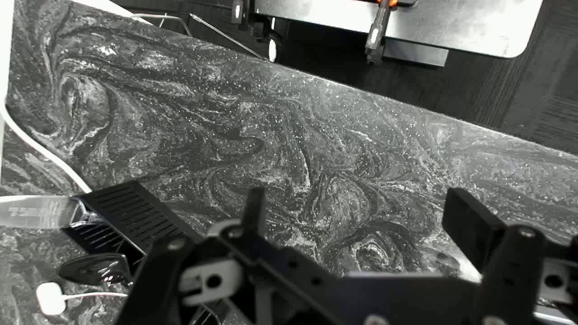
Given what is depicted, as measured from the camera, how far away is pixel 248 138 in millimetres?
480

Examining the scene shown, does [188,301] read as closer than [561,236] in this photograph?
Yes

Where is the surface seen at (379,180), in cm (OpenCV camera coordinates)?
(11.8, 2.3, 44.6)

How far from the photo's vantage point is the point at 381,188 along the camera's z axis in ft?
1.467

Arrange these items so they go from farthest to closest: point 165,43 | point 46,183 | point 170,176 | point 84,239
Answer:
point 46,183, point 170,176, point 165,43, point 84,239

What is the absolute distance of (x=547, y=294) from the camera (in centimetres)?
11.3

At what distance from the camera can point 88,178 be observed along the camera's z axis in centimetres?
56.4

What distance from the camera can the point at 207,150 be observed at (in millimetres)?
500

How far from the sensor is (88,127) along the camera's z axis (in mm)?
546

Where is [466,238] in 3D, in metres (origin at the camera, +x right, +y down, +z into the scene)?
(0.073, 0.031, 0.139)

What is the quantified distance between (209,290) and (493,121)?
1.264 m

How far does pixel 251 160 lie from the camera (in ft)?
1.591

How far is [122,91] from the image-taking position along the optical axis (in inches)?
20.42

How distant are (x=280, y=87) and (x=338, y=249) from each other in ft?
0.803

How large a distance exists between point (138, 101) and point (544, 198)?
1.879 feet

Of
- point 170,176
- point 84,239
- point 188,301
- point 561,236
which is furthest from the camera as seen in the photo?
point 170,176

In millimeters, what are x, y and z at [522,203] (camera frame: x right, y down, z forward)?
(284, 49, 408)

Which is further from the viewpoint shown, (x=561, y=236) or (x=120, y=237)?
(x=120, y=237)

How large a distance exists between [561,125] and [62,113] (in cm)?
137.6

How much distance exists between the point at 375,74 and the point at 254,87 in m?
0.845

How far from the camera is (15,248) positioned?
2.096 feet

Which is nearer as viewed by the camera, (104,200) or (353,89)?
(353,89)

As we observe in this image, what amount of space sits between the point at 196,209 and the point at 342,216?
8.97 inches
